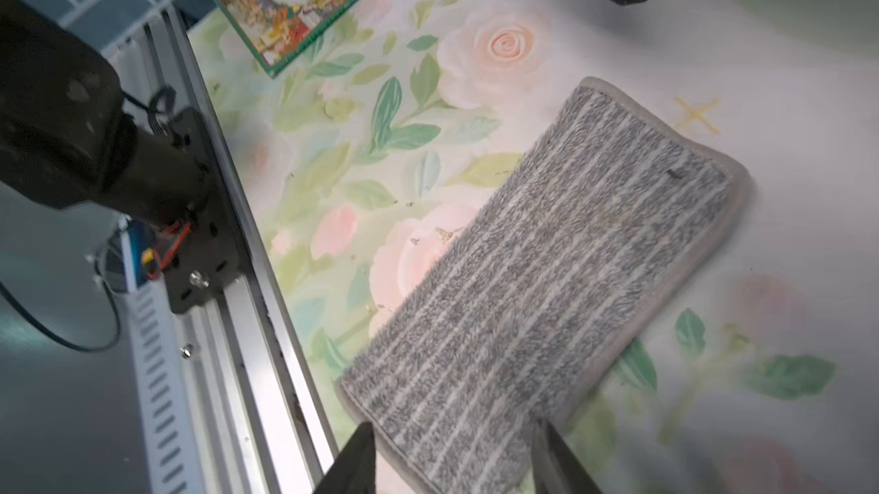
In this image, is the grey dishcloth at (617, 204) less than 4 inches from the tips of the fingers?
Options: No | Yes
No
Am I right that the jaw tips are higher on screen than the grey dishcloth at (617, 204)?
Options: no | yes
no
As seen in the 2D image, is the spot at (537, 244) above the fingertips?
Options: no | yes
yes
